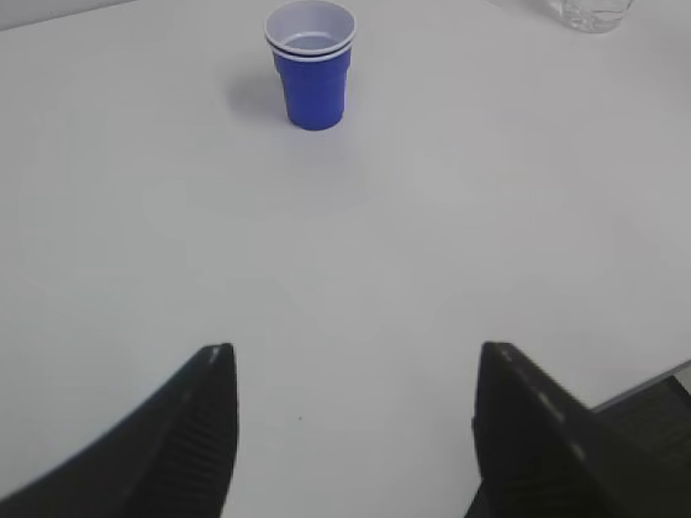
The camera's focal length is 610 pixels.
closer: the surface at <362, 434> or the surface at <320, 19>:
The surface at <362, 434>
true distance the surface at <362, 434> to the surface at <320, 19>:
336 mm
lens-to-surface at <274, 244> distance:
448 mm
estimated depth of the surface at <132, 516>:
70 mm
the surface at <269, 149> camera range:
510 mm
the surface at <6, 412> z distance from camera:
374 mm
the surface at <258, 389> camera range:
380 mm
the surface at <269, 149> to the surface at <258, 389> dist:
216 mm
